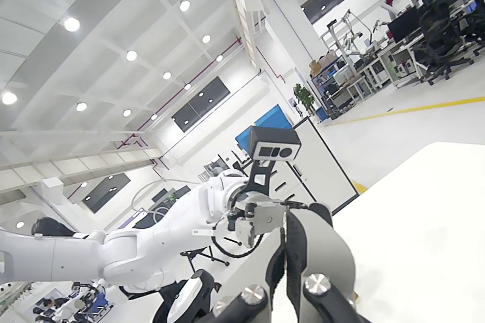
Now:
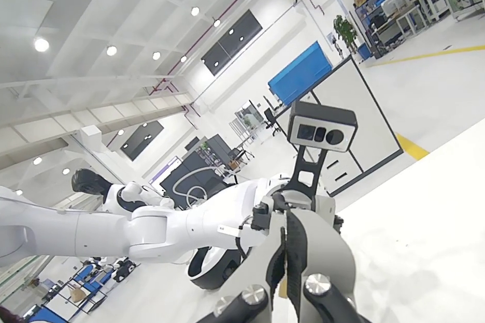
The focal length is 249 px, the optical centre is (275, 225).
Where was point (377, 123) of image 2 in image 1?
[335, 172]
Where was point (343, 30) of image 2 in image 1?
[302, 96]
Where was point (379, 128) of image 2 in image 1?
[336, 176]
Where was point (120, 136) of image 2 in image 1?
[83, 188]
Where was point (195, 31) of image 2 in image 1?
[166, 92]
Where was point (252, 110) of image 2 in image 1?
[220, 163]
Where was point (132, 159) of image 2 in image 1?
[94, 211]
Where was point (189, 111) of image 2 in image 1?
[158, 164]
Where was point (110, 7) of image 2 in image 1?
[87, 68]
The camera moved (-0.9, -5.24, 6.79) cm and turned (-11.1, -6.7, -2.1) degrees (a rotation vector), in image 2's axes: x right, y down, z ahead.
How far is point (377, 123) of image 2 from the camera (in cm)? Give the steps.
In image 1: (335, 172)
Lens distortion: small
Corrected for the turn = (335, 172) rotated by (11.1, 6.7, 2.1) degrees = (375, 119)
Parallax in y = 119 − 123 = -4 px, too small to triangulate
Depth by eye ≈ 188.4 cm
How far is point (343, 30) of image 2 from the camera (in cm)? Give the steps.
In image 1: (302, 96)
Lens distortion: too large to triangulate
Depth by eye ≈ 514.5 cm
